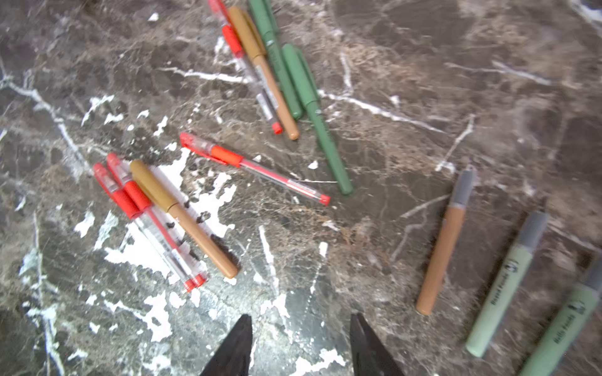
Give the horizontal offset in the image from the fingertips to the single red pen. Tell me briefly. About 4.6 centimeters left.
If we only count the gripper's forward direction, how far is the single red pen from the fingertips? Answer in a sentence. That'd be 11.3 centimeters.
